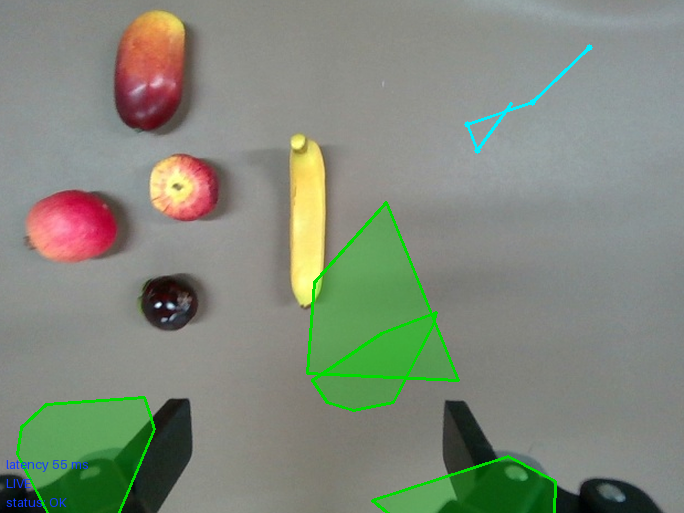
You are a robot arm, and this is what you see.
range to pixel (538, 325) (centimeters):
56.7
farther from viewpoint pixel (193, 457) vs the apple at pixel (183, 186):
pixel (193, 457)
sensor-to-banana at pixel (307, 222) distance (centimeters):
46.6
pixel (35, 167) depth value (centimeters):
46.9
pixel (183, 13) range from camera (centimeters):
46.8
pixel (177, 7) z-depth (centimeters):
46.6
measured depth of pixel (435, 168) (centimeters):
52.3
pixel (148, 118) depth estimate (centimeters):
43.8
